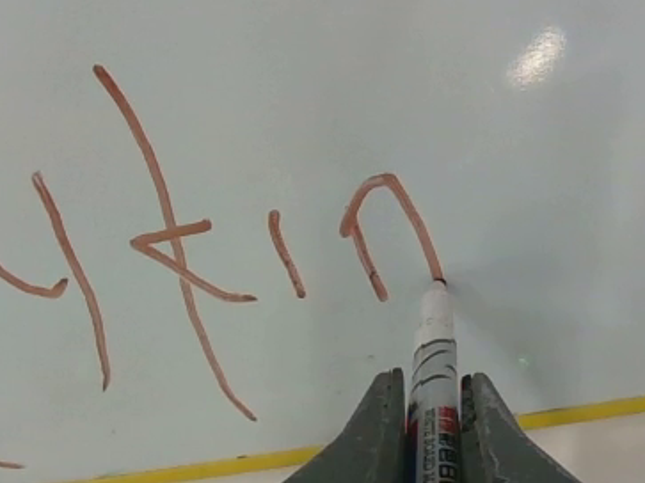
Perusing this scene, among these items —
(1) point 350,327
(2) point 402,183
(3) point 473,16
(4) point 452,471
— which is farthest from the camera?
(1) point 350,327

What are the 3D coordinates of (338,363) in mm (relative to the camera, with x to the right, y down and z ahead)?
(5, 37, 232)

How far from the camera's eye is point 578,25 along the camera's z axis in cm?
18.3

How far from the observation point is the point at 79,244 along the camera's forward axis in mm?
220

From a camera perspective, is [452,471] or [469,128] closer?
[452,471]

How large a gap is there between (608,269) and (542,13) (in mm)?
75

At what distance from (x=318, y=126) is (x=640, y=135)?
0.084 m

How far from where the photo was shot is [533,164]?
200 mm

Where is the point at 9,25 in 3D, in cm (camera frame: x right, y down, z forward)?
(-7.1, -4.9, 19.5)

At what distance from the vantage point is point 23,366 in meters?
0.240

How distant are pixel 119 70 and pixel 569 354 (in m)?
0.147

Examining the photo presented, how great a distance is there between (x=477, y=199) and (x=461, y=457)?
106 millimetres

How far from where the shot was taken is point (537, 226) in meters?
0.208

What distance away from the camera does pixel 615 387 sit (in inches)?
9.08

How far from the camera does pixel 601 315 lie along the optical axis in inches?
8.64

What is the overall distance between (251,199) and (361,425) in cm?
10.9

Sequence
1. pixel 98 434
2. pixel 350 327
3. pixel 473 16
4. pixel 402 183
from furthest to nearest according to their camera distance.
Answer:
1. pixel 98 434
2. pixel 350 327
3. pixel 402 183
4. pixel 473 16

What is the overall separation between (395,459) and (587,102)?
126 mm

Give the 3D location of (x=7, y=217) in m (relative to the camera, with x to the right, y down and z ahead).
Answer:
(-0.081, -0.006, 0.218)

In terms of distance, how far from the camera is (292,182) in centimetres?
20.7

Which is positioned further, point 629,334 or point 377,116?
point 629,334

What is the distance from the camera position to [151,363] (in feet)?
0.775

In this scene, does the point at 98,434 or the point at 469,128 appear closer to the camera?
the point at 469,128
